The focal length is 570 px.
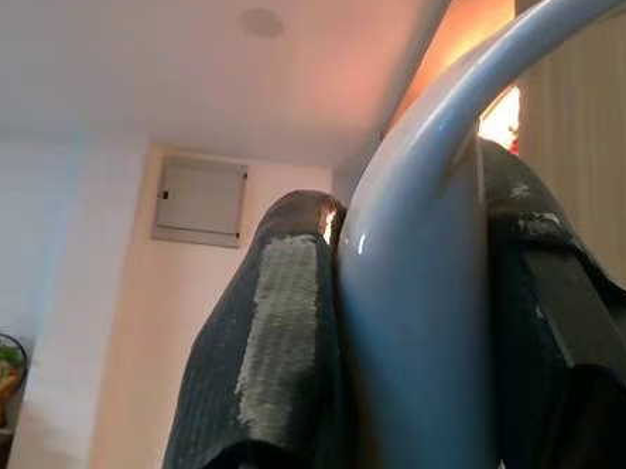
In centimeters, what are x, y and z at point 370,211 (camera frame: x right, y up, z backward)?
(0.7, 0.3, -6.7)

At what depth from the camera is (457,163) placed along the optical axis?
0.216 ft

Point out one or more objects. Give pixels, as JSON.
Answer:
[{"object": "ceiling", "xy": [142, 10]}]

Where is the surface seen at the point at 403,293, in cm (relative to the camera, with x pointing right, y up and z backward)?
(1.0, -0.7, -6.6)

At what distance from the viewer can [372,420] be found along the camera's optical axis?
0.07m

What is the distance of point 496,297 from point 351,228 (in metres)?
0.02

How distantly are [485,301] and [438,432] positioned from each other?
1.6 centimetres

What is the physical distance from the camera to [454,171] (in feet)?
0.21

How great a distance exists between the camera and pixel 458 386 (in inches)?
2.62

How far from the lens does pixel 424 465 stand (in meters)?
0.07

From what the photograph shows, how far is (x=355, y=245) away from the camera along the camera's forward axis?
6.9 centimetres

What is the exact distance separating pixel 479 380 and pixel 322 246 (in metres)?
0.03

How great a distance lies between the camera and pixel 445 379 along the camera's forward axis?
0.218 ft

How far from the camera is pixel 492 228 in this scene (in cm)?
7.1
